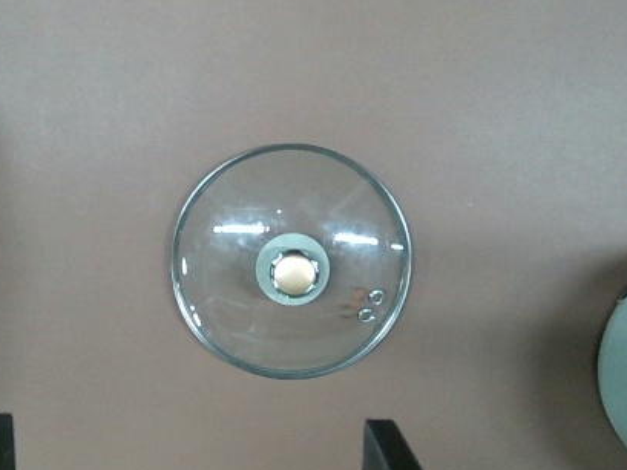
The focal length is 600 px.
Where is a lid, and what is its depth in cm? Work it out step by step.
Pixel: (292, 250)
Edges: (172, 261), (410, 261)
Span in pixels = 410 - 172 = 238 px
True span ~ 24.0 cm
Depth = focal length * true span / span in pixels = 600 * 24.0 / 238 = 60.5 cm
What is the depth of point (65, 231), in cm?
61.2
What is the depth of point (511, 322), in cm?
60.1
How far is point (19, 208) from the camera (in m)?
0.611
